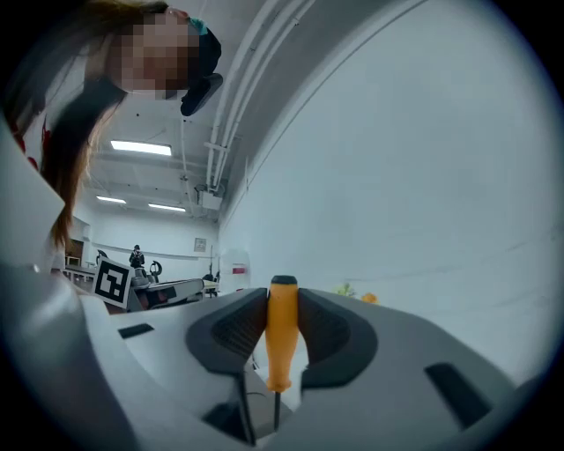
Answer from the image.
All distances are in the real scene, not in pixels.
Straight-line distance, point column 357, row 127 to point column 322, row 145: 18.0 centimetres.
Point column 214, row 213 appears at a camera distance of 437.5 centimetres.
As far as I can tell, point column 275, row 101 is 124.4 centimetres from the camera.
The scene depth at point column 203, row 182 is 297.5 centimetres.
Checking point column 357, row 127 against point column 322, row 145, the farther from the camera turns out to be point column 322, row 145.
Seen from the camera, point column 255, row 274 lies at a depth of 108.3 centimetres.
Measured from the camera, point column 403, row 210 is 27.1 centimetres away.
